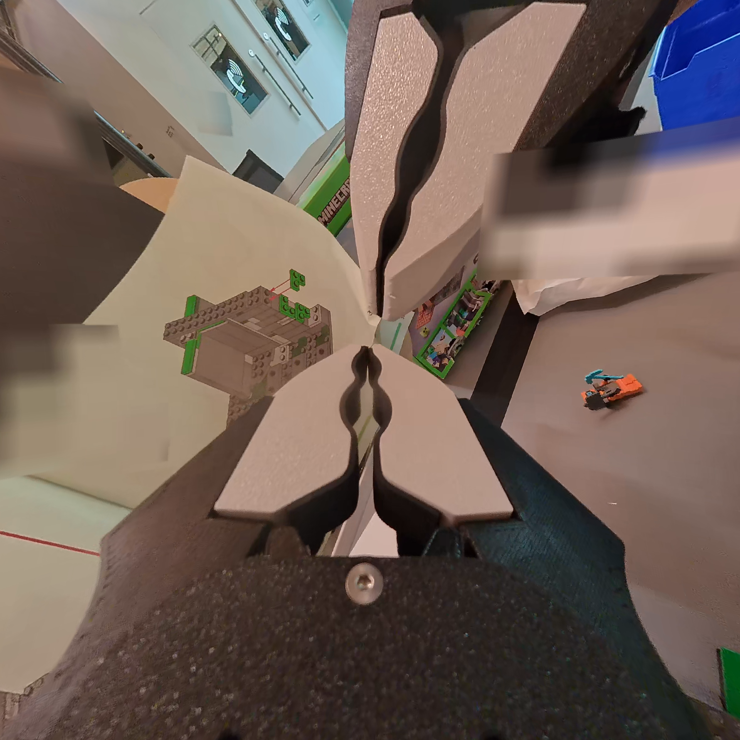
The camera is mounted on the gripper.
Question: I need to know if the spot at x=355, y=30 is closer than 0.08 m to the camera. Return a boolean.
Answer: false

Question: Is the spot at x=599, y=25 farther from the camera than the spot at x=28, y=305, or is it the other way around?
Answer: the spot at x=28, y=305

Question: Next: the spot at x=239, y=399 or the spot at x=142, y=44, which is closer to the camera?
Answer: the spot at x=239, y=399

